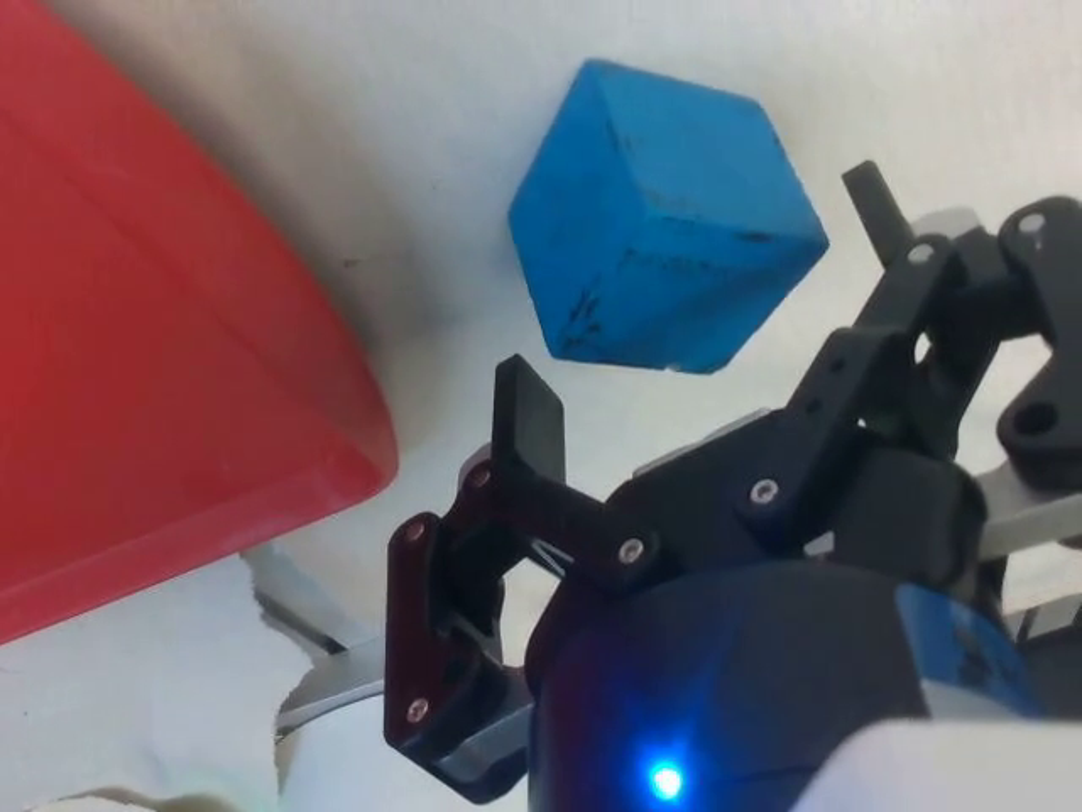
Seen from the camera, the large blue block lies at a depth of 20.9 centimeters.
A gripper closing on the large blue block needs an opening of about 7.5 centimeters.
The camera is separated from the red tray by 27.7 centimeters.
